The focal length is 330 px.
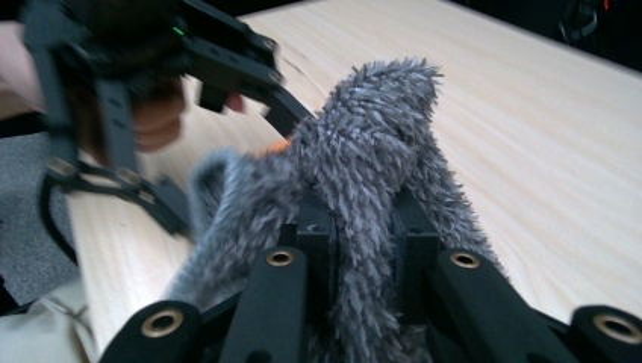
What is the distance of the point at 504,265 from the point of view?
22.5 centimetres

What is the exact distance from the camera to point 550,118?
34.0 centimetres

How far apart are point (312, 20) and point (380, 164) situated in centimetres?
50.2

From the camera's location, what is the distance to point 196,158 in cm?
30.0

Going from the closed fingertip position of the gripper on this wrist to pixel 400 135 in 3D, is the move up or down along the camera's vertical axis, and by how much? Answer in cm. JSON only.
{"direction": "up", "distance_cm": 1.8}

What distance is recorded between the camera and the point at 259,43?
19.1 centimetres

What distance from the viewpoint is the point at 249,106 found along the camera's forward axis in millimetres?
354

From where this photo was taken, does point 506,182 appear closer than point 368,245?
No

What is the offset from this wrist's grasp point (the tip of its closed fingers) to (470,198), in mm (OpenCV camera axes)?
(112, 8, 153)

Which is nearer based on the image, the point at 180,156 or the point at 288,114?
the point at 288,114

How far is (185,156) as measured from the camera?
0.987 ft

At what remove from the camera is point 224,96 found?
18.8cm

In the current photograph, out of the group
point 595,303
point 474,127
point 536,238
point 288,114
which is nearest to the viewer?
point 288,114

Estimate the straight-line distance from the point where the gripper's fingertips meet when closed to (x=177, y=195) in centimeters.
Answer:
7.2

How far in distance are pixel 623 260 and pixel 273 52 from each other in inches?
10.81

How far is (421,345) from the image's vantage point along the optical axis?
0.248 ft

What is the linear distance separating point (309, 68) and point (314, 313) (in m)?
0.376

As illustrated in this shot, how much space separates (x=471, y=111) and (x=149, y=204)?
12.85 inches

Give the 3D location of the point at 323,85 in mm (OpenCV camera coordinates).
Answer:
(3, -112, 384)

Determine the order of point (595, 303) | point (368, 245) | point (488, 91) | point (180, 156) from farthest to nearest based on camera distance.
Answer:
point (488, 91), point (180, 156), point (595, 303), point (368, 245)

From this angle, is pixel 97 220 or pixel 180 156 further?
pixel 180 156

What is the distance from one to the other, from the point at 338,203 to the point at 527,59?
1.536 feet

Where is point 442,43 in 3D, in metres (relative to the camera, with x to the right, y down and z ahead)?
(0.172, -0.194, 0.460)

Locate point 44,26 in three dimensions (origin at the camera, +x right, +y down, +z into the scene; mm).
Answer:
(-116, -65, 137)

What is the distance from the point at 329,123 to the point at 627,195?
31.1cm

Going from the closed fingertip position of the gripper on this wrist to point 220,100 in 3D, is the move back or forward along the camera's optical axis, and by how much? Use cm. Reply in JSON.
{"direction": "forward", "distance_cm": 7.8}

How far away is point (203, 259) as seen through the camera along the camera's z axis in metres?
0.088
